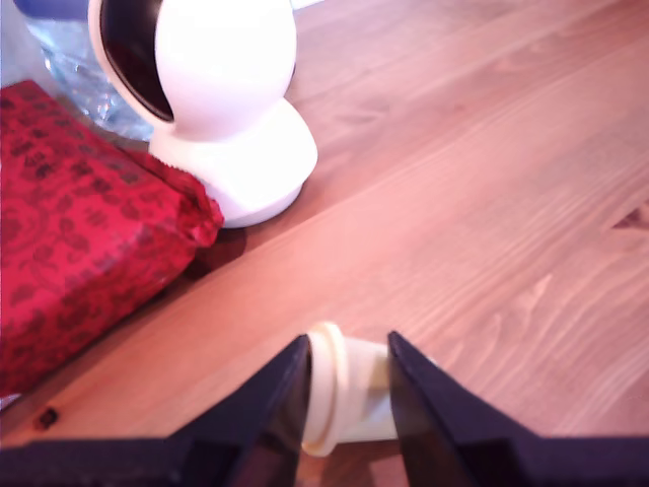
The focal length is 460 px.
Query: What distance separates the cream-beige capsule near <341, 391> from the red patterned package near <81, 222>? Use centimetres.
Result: 11.5 centimetres
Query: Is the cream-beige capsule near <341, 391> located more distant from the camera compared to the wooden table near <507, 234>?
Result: no
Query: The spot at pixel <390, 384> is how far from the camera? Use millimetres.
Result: 117 millimetres
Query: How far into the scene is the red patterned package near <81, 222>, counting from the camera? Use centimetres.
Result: 16.7 centimetres
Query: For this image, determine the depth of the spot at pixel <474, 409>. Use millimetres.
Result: 85 millimetres
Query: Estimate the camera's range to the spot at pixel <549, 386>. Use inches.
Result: 6.2 inches
